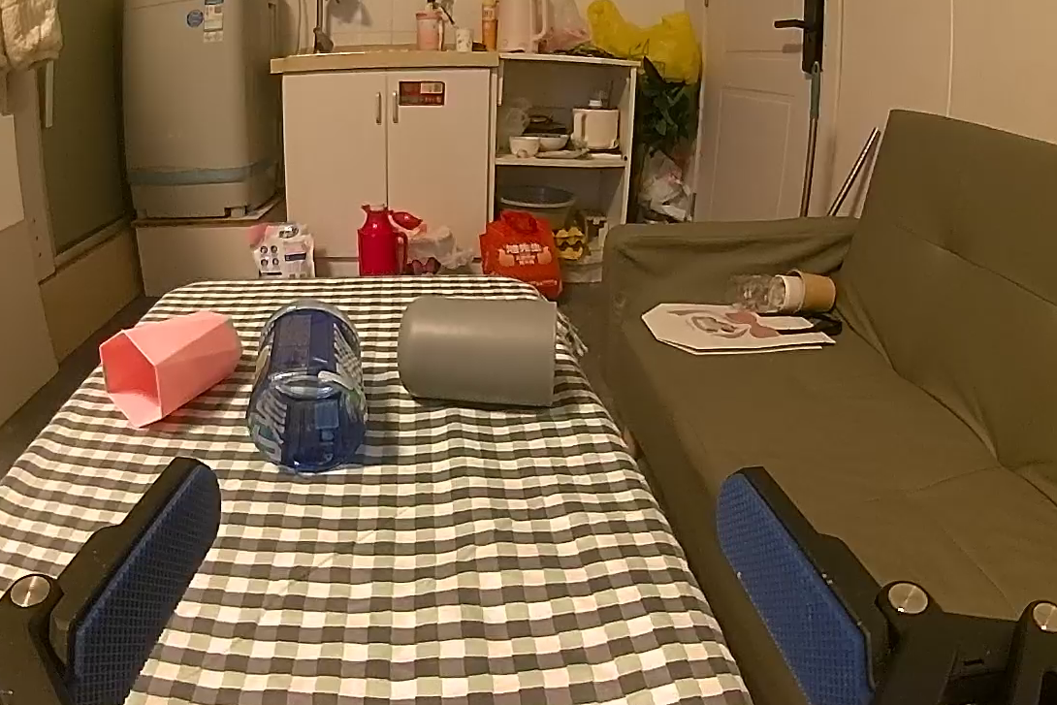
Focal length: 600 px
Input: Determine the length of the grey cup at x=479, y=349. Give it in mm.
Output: 101 millimetres, roughly.
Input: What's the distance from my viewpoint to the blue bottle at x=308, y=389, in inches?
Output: Around 12.4 inches.
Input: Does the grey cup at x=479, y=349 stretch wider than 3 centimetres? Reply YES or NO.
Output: YES.
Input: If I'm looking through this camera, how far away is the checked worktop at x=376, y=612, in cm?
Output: Roughly 23.4 centimetres.
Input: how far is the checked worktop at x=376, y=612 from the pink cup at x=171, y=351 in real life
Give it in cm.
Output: Estimated: 22.1 centimetres.
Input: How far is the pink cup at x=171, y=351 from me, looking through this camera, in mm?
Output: Roughly 355 millimetres.
